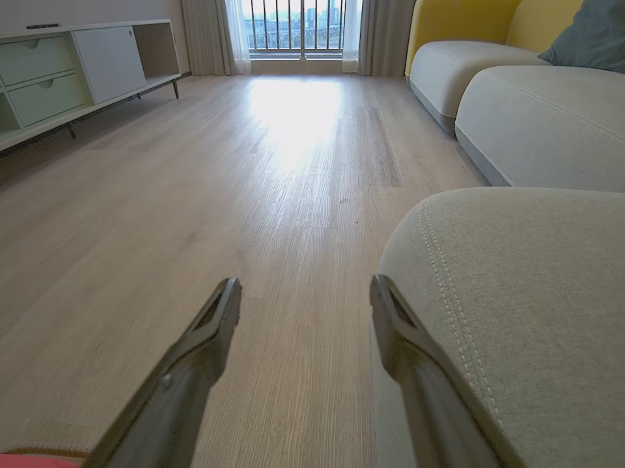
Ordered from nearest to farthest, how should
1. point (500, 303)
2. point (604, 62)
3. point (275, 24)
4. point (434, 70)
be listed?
point (500, 303), point (604, 62), point (434, 70), point (275, 24)

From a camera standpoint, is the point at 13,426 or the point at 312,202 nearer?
the point at 13,426

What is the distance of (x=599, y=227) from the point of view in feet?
0.981

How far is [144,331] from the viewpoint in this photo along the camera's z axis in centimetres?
61.8

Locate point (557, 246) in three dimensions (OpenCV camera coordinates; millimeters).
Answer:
(209, 11, 280)

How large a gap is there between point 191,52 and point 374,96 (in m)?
1.889

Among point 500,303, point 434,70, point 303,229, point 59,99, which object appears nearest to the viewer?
point 500,303

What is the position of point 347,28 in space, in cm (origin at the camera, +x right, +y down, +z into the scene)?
(31.9, -190.2, 298.2)

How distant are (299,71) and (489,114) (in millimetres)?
2501

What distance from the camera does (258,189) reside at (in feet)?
3.634

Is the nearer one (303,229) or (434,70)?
(303,229)

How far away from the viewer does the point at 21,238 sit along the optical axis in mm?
870

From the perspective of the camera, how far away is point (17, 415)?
48.3 centimetres

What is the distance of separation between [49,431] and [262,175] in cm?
92.3

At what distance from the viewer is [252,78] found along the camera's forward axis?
288.5cm

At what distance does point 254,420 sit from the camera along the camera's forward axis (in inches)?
19.34

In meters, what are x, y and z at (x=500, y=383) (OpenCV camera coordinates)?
(0.119, 0.095, 0.207)

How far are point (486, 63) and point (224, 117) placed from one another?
132.3 cm

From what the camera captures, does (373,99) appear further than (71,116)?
Yes

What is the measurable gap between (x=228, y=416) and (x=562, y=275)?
1.559ft

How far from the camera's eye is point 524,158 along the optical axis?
0.862 m

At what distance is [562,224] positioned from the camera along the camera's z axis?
0.305 metres

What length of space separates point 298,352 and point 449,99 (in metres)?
1.349
